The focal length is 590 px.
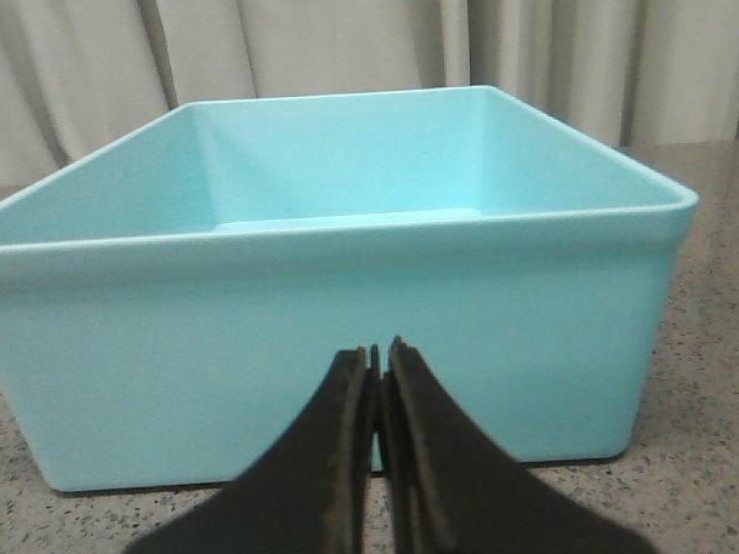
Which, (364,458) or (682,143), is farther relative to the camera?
(682,143)

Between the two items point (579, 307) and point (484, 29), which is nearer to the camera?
point (579, 307)

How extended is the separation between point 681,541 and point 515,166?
0.244 meters

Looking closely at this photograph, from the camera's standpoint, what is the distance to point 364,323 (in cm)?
19.1

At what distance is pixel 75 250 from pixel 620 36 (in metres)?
0.638

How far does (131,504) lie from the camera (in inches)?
8.66

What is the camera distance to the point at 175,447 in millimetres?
214

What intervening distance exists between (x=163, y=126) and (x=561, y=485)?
1.040ft

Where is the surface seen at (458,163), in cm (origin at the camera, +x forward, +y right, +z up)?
(47.6, 7.2, 9.2)

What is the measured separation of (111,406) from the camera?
20.4cm

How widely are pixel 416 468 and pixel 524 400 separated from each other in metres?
0.140

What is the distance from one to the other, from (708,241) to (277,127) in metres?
0.322

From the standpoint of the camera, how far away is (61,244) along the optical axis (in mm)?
176

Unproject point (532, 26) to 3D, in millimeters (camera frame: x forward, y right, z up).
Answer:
(648, 180, 278)

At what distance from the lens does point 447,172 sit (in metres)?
0.479

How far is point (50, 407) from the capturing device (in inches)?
8.03

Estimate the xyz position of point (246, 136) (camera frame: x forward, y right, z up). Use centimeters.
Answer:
(46.4, -9.6, 11.0)

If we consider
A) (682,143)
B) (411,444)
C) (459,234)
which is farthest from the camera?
(682,143)

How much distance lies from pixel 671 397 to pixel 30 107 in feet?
2.180

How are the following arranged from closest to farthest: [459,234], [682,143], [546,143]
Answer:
1. [459,234]
2. [546,143]
3. [682,143]

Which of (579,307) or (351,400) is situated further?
(579,307)

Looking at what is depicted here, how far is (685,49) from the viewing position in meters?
0.640

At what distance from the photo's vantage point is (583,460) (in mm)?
226
